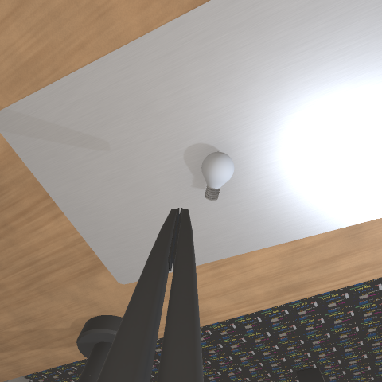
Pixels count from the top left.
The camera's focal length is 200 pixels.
Prompt: Work out how far the bulb at 216,173 is from the camera's viewpoint. (in millimetres) Roughly is fine.
Response: about 153 millimeters

Prompt: What's the 3D distance pixel 45,21 to pixel 322,236? (in millimetres) Roughly is fine.
Response: about 294 millimeters

Prompt: Is pixel 338,188 farther from the camera than pixel 339,87?
Response: yes

